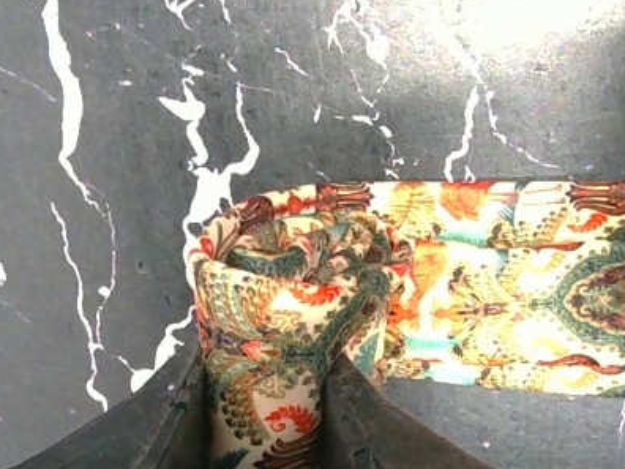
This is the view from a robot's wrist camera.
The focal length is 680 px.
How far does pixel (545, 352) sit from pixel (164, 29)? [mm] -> 139
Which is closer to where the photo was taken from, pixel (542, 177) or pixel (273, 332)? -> pixel (273, 332)
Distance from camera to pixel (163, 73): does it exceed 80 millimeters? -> Yep.
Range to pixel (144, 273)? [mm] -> 212
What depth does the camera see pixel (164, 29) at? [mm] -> 196
